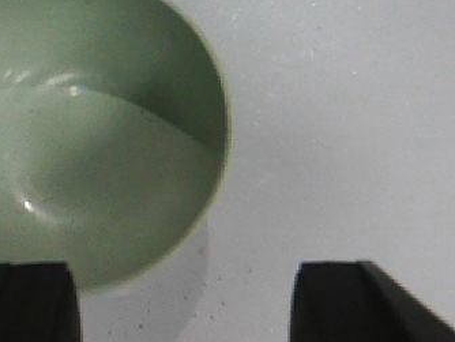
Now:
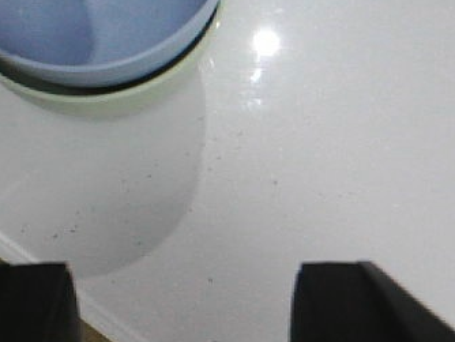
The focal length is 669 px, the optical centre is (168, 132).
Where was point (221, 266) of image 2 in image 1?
out of view
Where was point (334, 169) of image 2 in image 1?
hidden
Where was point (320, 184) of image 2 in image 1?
out of view
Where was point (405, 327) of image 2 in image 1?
on the gripper
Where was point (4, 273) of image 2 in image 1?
on the gripper
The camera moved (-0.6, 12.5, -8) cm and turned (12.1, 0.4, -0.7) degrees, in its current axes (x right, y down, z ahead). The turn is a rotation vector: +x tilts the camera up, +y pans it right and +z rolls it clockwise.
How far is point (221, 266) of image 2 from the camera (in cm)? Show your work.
In image 1: out of view, so can't triangulate
Estimated depth ≈ 33.2 cm
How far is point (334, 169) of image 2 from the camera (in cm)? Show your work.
In image 1: hidden, so can't triangulate
Estimated depth ≈ 35.2 cm
